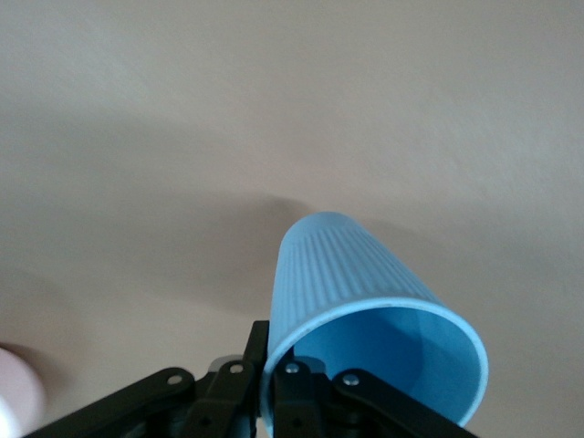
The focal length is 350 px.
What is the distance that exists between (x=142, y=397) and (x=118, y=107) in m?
0.21

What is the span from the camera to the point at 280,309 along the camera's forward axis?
0.454 ft

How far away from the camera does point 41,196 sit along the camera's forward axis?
262 mm

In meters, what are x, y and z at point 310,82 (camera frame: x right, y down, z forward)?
(0.011, -0.097, 0.244)

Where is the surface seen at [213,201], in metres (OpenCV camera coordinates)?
(-0.061, -0.016, 0.263)

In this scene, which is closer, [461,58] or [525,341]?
[461,58]

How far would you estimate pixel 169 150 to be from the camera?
25.5 centimetres

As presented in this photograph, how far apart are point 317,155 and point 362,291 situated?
6.08 inches

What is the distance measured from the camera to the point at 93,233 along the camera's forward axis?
0.27 m

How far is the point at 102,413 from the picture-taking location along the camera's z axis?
0.309 feet

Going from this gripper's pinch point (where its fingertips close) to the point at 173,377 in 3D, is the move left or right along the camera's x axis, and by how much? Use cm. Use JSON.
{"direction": "left", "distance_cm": 2.7}

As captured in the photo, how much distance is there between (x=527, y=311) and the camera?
28.3 centimetres

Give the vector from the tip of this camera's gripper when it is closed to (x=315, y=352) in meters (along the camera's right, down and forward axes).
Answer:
(0.022, 0.009, 0.031)

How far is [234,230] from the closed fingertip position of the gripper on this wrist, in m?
0.12

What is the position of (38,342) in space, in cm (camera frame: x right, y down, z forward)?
(-21.1, 9.9, 28.9)

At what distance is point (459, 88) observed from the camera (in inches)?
9.63

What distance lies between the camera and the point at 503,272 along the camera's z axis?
0.28 meters

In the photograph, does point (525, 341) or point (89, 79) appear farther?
point (525, 341)

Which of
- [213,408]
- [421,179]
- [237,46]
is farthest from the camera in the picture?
[421,179]

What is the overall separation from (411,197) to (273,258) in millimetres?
113

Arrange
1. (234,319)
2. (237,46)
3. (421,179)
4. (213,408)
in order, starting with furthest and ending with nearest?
(234,319)
(421,179)
(237,46)
(213,408)

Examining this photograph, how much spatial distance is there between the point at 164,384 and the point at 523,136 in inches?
10.79

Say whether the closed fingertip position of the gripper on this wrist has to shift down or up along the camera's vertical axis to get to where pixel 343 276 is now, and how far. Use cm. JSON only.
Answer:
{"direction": "up", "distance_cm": 4.2}

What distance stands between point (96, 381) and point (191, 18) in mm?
296

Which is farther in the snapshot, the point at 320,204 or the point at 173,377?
the point at 320,204

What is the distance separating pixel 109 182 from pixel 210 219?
0.08m

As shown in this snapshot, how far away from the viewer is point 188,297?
0.918 feet
